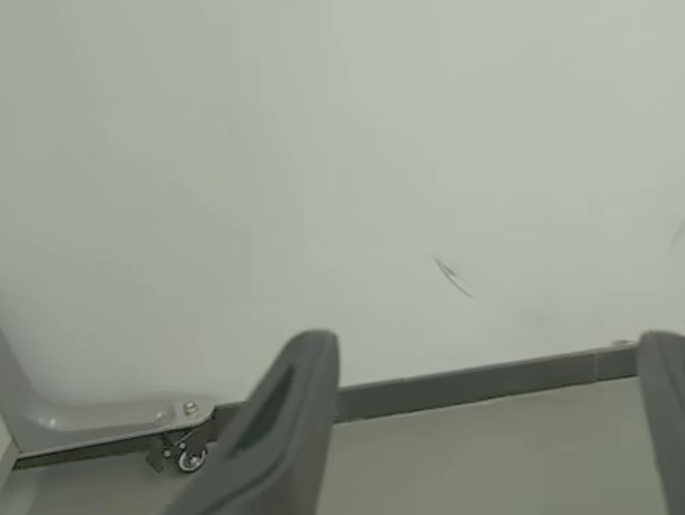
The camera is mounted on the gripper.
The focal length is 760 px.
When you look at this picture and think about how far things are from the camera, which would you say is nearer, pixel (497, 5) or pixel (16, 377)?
Pixel (497, 5).
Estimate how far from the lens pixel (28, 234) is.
Approx. 823 mm.
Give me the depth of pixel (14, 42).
Approx. 744 mm.
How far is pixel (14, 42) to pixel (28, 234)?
Approx. 186 mm.
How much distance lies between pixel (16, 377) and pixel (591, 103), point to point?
Approx. 656 mm.
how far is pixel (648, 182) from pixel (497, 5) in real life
Approx. 245 mm.
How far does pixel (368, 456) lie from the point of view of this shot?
Approx. 842 mm.
